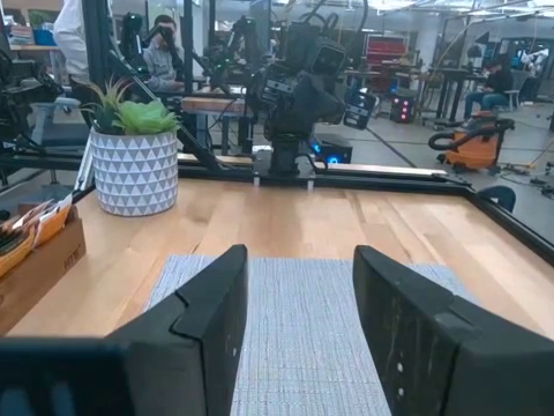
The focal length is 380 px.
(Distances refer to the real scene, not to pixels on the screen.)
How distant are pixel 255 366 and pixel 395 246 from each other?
0.301 m

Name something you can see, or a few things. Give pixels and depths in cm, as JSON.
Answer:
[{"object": "white patterned pot", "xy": [133, 173], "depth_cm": 54.6}, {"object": "table", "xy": [272, 220], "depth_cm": 59.6}]

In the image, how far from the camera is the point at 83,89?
58.7 centimetres

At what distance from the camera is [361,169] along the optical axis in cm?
83.9

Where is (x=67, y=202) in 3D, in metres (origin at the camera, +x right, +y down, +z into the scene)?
(-0.238, -0.006, 0.415)

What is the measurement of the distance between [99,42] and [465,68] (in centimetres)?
480.0

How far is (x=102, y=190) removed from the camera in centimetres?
56.6

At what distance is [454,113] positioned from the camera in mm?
4648

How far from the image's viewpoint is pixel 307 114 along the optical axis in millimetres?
574

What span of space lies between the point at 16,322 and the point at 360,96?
1.768 ft

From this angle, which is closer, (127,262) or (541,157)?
(127,262)

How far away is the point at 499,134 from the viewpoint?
3.875 m

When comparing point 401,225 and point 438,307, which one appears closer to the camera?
point 438,307

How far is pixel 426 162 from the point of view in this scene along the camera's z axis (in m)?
3.685

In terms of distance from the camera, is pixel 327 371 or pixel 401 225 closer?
pixel 327 371

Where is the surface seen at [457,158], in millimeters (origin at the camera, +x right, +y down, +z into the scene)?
(1877, -510, 3977)

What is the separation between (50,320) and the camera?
0.344 m

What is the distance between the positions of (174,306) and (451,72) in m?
5.189
